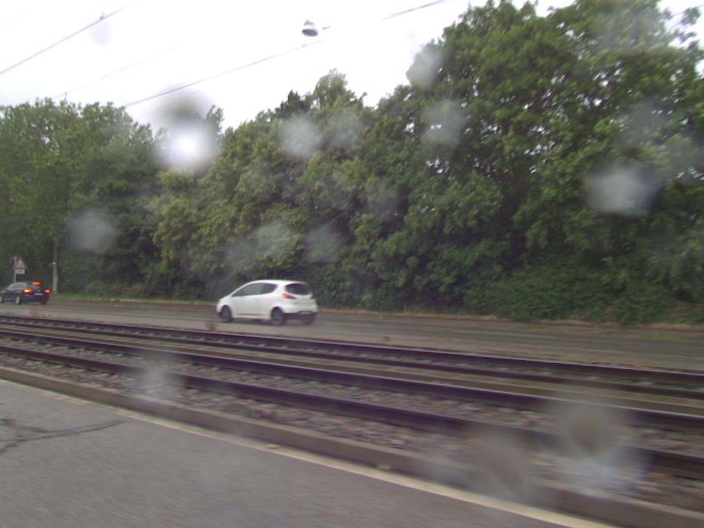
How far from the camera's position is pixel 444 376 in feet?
33.4

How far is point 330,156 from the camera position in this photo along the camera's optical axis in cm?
3301

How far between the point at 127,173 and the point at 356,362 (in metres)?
35.3

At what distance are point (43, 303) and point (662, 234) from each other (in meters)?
33.6

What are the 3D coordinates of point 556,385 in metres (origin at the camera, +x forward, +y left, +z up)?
(9.36, -2.99, -1.75)

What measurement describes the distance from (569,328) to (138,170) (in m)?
31.9

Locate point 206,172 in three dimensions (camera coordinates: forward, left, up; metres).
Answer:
(43.17, 10.43, 6.37)

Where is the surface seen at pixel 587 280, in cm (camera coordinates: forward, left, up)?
(2174, -797, -55)

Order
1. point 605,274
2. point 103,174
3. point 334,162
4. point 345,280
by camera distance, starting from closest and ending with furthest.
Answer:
point 605,274
point 345,280
point 334,162
point 103,174

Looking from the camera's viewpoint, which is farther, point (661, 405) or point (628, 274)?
point (628, 274)

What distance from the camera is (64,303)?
46430mm

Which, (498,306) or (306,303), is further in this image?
(498,306)

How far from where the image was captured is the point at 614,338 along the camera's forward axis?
21.2 m

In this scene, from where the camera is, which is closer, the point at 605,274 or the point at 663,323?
the point at 663,323

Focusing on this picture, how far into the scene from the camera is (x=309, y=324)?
19232 mm

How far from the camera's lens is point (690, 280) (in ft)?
66.6

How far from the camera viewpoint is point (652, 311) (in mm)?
20503

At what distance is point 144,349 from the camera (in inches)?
519

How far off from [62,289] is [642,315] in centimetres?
4791

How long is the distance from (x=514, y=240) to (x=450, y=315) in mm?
4192

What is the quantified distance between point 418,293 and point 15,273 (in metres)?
41.5

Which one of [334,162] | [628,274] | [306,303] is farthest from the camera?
[334,162]

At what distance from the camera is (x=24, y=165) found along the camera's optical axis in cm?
5339
